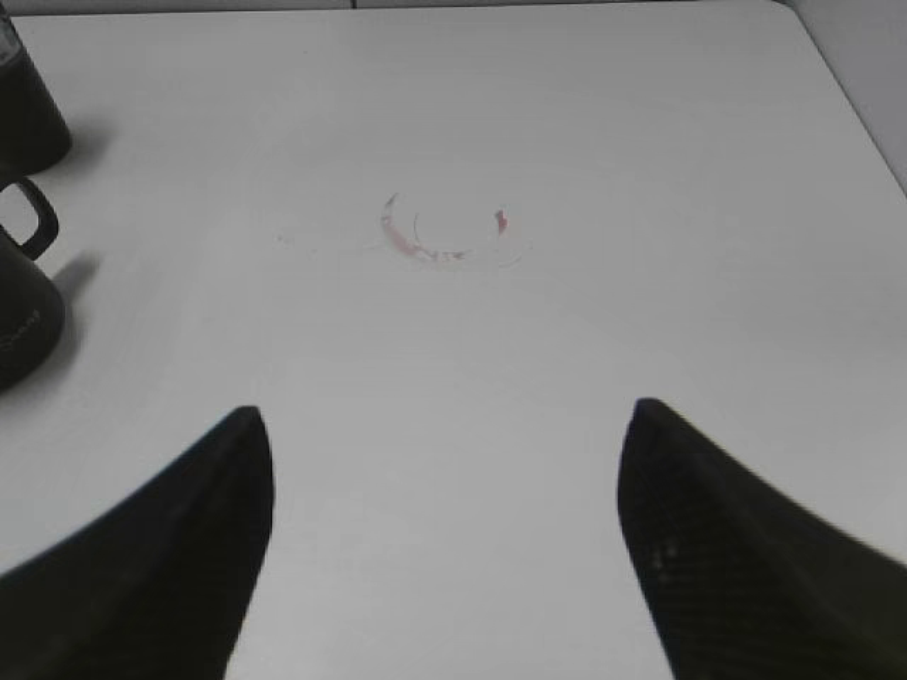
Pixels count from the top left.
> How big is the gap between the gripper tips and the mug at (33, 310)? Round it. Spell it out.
thirty-four centimetres
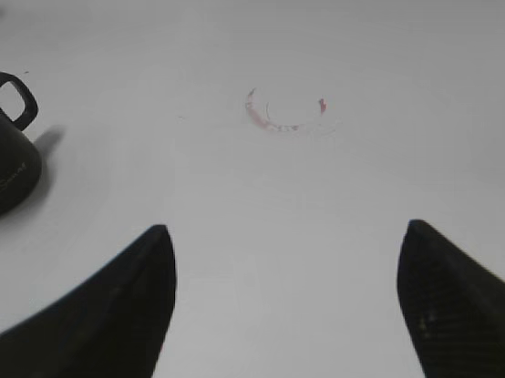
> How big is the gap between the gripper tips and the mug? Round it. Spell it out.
thirty-four centimetres
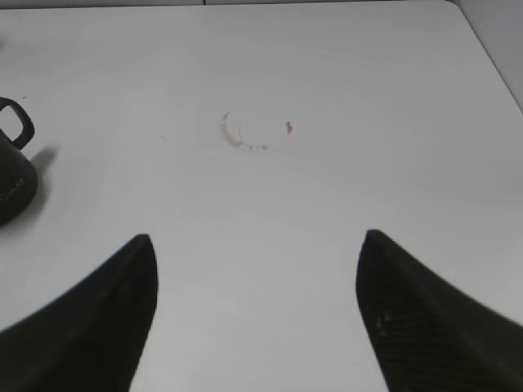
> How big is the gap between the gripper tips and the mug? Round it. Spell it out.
thirty-four centimetres
